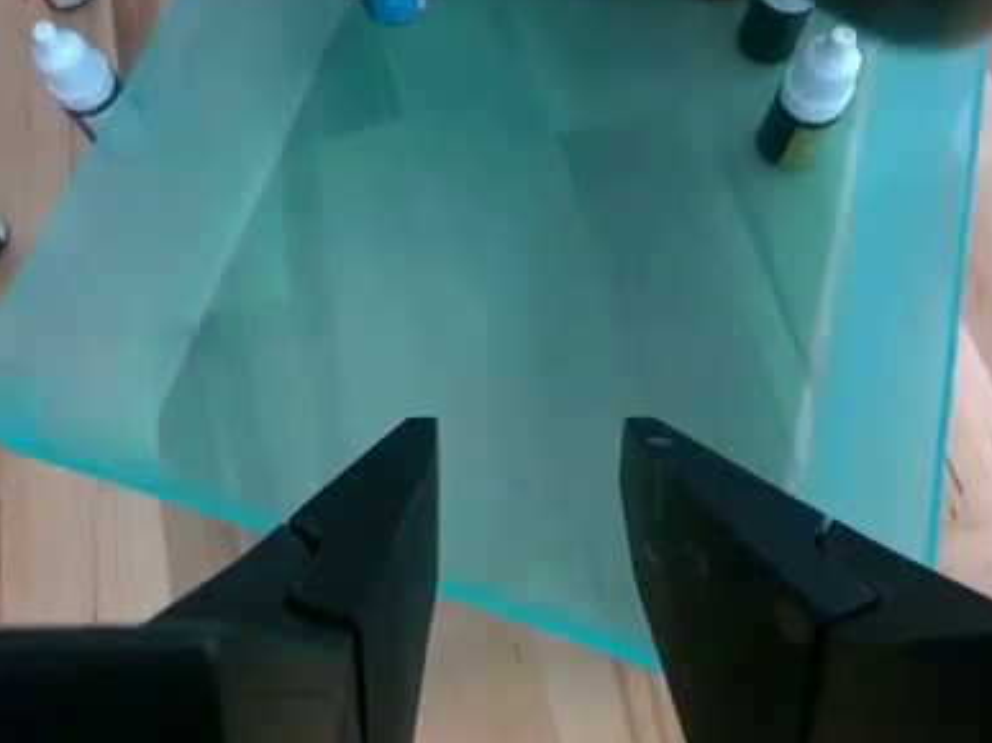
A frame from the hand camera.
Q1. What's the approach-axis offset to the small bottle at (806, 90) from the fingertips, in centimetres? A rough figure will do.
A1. 13

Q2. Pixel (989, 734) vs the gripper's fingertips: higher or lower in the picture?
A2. lower

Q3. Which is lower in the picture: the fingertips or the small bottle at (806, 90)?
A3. the fingertips

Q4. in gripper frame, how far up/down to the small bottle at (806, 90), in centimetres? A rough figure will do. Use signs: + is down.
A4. -3

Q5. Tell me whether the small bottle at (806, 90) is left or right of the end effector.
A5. right

